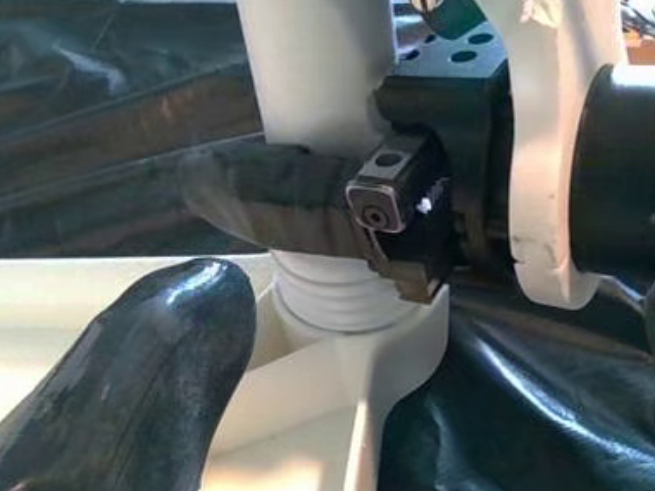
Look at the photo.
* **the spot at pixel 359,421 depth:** 19 centimeters.
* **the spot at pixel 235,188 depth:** 17 centimeters.
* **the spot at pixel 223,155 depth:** 17 centimeters.
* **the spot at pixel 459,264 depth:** 16 centimeters.
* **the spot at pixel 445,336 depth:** 22 centimeters.
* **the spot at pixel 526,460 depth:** 20 centimeters.
